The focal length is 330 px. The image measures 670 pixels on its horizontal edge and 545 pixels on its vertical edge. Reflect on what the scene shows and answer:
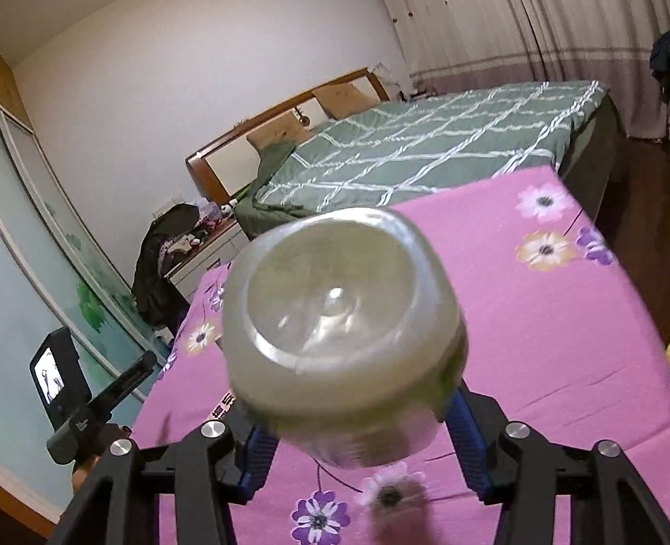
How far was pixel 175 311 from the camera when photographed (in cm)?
196.0

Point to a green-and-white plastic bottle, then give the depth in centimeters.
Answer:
(341, 332), 7.1 centimeters

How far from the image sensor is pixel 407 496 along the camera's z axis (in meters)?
0.17

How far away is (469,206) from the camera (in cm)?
39.5

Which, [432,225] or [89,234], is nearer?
[432,225]

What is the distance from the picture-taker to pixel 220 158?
2209 millimetres

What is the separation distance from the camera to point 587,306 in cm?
21.3

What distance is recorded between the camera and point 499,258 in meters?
0.31

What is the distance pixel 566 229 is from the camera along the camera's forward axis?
28.6cm

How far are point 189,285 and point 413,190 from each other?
5.086 feet

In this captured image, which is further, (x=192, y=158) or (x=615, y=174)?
(x=192, y=158)

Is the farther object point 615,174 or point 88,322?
point 615,174

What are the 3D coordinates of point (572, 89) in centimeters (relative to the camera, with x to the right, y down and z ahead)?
(132.0, -108.3, 126.6)

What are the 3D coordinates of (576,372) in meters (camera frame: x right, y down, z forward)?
(0.174, 0.072, 0.180)

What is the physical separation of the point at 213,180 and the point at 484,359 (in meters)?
2.35

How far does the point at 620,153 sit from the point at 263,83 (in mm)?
2796

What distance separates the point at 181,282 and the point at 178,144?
1040 mm

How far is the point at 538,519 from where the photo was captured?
41mm

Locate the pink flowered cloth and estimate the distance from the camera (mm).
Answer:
[553,342], 210 mm
